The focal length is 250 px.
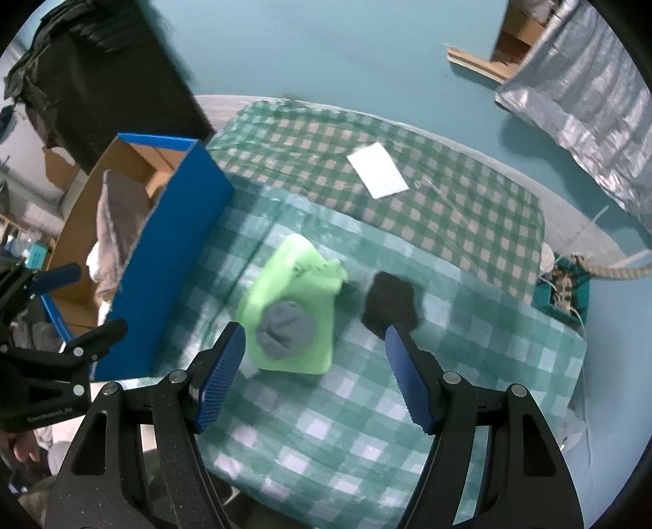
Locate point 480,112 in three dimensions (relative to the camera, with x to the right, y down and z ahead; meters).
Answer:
(0.453, -0.415, 0.489)

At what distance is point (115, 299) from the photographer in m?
0.195

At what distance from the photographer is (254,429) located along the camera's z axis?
0.247 meters

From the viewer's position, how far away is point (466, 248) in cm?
61.0

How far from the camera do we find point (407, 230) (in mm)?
640

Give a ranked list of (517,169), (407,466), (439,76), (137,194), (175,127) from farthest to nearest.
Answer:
(175,127) → (517,169) → (439,76) → (137,194) → (407,466)

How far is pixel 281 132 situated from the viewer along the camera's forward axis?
80.1cm

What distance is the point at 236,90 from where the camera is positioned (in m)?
0.801

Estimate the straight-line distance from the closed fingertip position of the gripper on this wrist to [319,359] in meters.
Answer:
0.153

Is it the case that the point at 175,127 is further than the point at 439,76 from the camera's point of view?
Yes

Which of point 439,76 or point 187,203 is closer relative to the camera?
point 187,203

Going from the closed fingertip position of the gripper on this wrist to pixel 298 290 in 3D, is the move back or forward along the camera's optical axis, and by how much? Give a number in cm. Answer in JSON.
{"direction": "forward", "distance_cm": 13.4}

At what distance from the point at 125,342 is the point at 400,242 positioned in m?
0.353

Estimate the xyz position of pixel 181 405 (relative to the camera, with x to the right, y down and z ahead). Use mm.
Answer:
(-43, 45, 63)

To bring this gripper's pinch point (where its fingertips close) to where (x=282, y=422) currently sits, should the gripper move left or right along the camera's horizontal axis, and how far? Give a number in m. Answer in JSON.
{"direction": "left", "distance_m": 0.040}

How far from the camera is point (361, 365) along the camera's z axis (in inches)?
10.17

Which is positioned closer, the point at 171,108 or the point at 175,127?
the point at 171,108

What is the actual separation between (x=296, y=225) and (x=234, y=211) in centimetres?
9.2

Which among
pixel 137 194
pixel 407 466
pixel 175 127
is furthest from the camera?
pixel 175 127

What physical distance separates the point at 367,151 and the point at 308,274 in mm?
595

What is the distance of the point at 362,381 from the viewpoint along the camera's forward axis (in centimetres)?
25.3

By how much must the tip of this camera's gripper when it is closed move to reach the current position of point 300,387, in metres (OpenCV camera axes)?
(-0.018, 0.103, 0.129)

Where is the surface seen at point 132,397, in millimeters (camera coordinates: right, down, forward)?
(-65, 48, 62)

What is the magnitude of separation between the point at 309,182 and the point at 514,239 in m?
0.659

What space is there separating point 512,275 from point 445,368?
529mm

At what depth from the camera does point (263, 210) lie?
0.326 m

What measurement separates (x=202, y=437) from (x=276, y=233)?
0.292m
